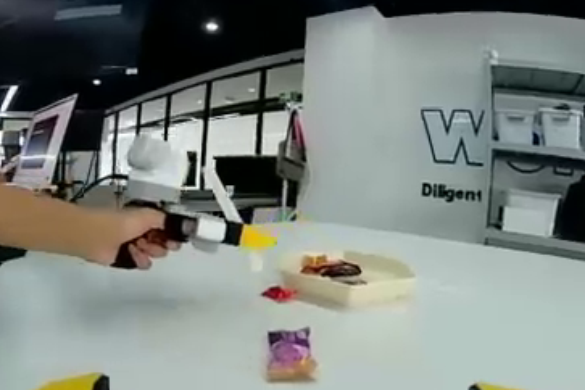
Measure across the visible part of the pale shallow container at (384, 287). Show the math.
Actual size ~ 17.8 cm
Opposite edges: (282, 279), (414, 279)
Apparent size = 414 - 282 = 132 px
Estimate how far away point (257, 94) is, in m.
3.93
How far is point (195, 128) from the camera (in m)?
4.54
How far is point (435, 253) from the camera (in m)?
0.80
